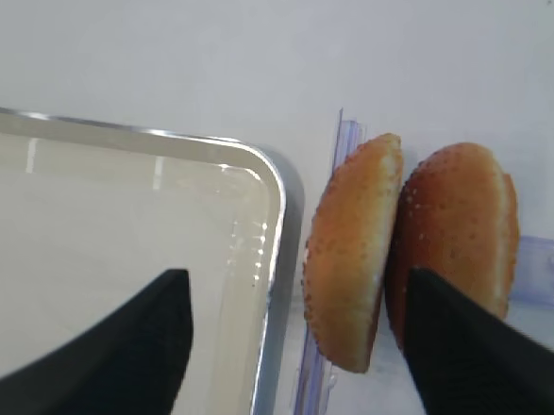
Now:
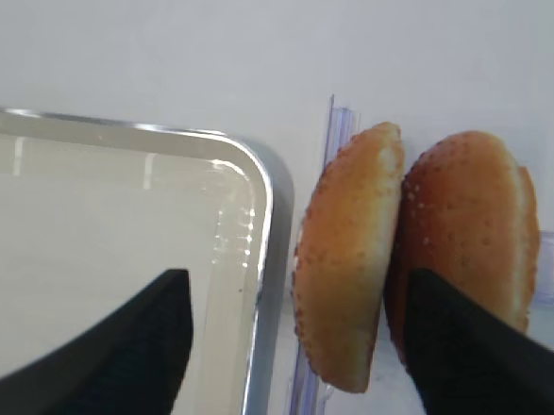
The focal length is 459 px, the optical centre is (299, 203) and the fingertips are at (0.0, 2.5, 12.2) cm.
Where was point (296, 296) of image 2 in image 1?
[306, 282]
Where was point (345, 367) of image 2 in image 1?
[348, 345]
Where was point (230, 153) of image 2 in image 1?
[247, 159]
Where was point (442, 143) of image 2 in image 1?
[438, 153]
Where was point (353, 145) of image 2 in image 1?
[358, 153]
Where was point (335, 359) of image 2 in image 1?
[339, 338]
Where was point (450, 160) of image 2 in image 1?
[444, 167]
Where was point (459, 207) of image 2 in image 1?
[450, 207]
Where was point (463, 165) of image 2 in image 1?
[455, 171]
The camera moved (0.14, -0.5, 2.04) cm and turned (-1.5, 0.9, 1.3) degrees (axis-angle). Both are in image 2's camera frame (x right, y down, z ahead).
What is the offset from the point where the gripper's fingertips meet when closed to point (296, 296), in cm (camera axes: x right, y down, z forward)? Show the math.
Same point in image 1: (306, 282)
Lens distortion: small
Without the rotation = (306, 282) rotated by (1.5, -0.9, -1.3) degrees = (300, 270)
Shift in y = 270 - 296 = -26 px
Pixels from centre = 270 - 203 = 67 px
Depth = (focal length * move down - pixels from centre * move ahead) / shift = (459 * (-0.5) - 67 * 2.04) / (-26) = (-229.5 - 136.68) / (-26) = -366.18 / (-26) = 14.1 cm
Right of the camera = (x - centre x) * depth / focal length = (296 - 299) * 14.1 / 459 = -0.1 cm
Down from the camera = (y - centre y) * depth / focal length = (296 - 203) * 14.1 / 459 = 2.9 cm
Offset = (right, down, depth) - fingertips = (-0.1, 2.9, 14.1) - (0.0, 2.5, 12.2) = (-0.1, 0.4, 1.9) cm
Between the fingers? no
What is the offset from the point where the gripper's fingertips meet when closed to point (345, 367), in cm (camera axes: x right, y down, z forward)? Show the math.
Same point in image 1: (348, 345)
Lens distortion: small
Without the rotation = (348, 345) rotated by (1.5, -0.9, -1.3) degrees = (343, 331)
Shift in y = 331 - 367 = -36 px
Pixels from centre = 331 - 203 = 128 px
Depth = (focal length * move down - pixels from centre * move ahead) / shift = (459 * (-0.5) - 128 * 2.04) / (-36) = (-229.5 - 261.12) / (-36) = -490.62 / (-36) = 13.6 cm
Right of the camera = (x - centre x) * depth / focal length = (345 - 299) * 13.6 / 459 = 1.4 cm
Down from the camera = (y - centre y) * depth / focal length = (367 - 203) * 13.6 / 459 = 4.9 cm
Offset = (right, down, depth) - fingertips = (1.4, 4.9, 13.6) - (0.0, 2.5, 12.2) = (1.4, 2.4, 1.4) cm
Between the fingers? no
